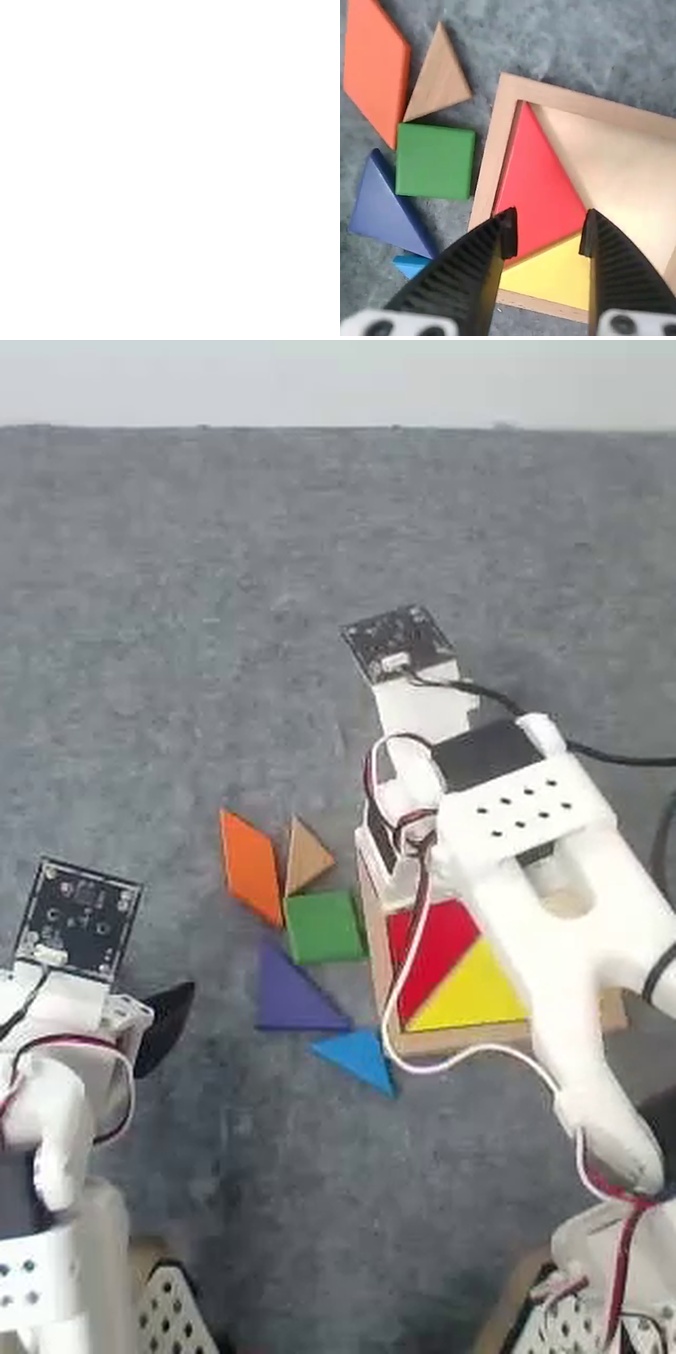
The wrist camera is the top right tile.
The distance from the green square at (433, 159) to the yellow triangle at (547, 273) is 8.7 cm.
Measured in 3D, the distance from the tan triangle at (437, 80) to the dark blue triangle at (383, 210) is 7.4 cm.
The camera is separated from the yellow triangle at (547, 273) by 17.5 cm.
